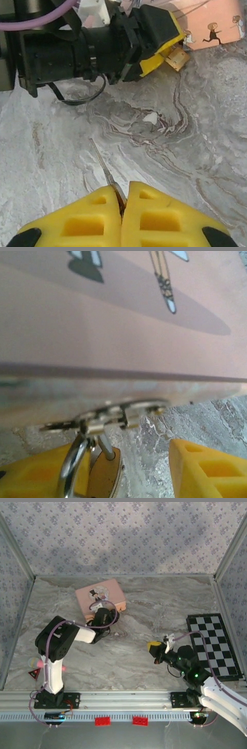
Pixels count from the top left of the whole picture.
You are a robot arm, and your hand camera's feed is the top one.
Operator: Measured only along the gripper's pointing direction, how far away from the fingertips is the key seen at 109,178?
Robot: Approx. 6.2 in.
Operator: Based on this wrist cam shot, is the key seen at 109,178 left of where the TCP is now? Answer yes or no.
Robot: Yes.
